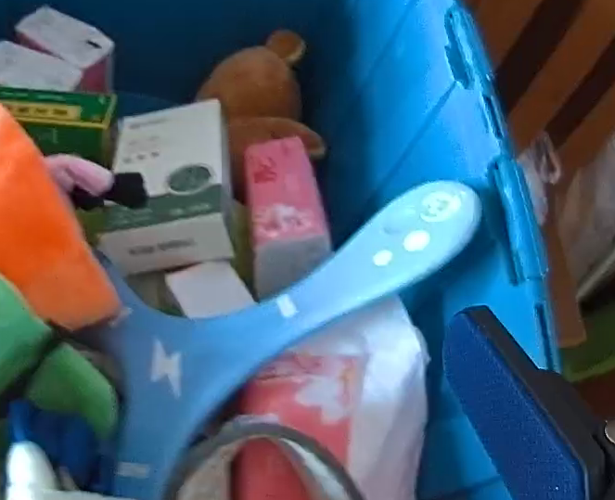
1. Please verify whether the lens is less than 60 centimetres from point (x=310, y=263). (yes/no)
Yes.
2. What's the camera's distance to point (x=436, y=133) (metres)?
0.32
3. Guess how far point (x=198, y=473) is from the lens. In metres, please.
0.19
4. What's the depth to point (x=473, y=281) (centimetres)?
26
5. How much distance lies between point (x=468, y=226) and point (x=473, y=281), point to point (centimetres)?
4
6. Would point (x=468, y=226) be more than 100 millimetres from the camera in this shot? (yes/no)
Yes.
